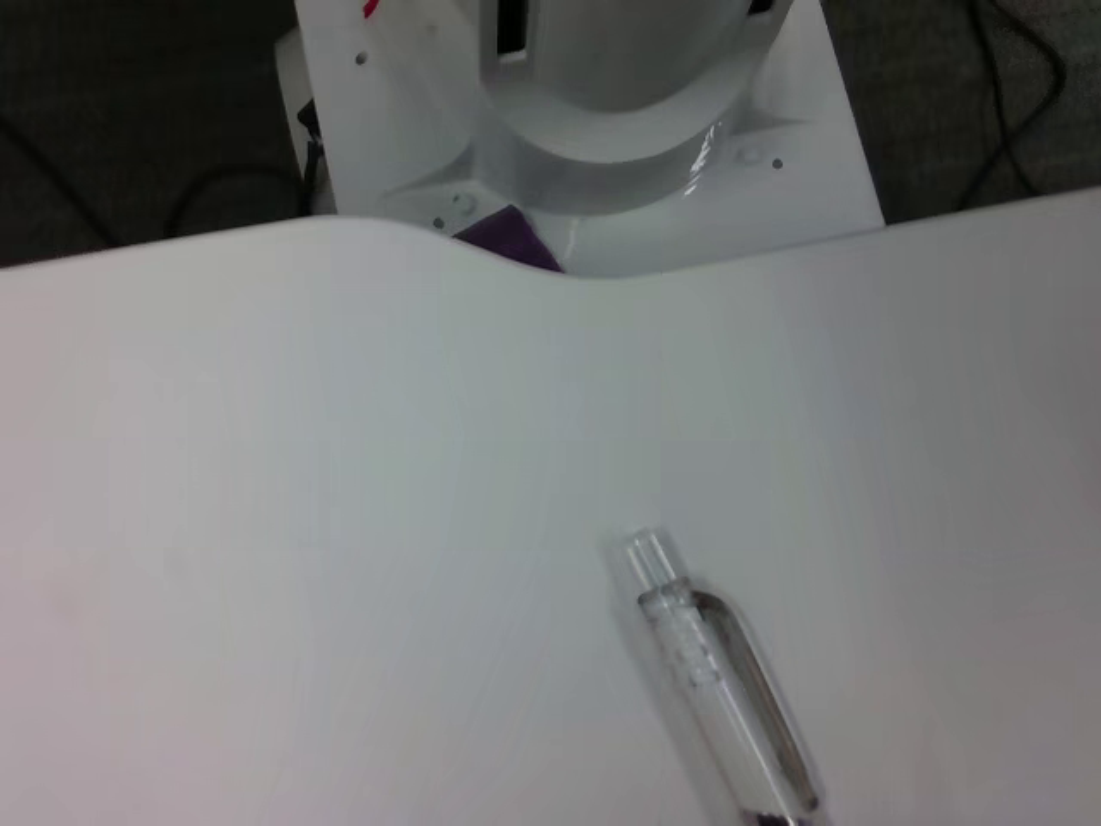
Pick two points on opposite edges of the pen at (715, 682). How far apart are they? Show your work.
Actual size ≈ 1.6 cm
Endpoints: (686, 697), (759, 661)
Size in pixels = √((759 - 686)² + (697 - 661)²) = 81 px
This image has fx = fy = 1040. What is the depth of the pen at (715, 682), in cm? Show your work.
Distance = focal length · actual size / size in pixels = 1040 · 1.6 / 81 = 20.5 cm
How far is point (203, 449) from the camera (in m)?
0.205
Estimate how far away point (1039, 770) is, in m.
0.205
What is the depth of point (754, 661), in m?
0.203
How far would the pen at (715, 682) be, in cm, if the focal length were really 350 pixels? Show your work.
Distance = focal length · actual size / size in pixels = 350 · 1.6 / 81 = 6.9 cm
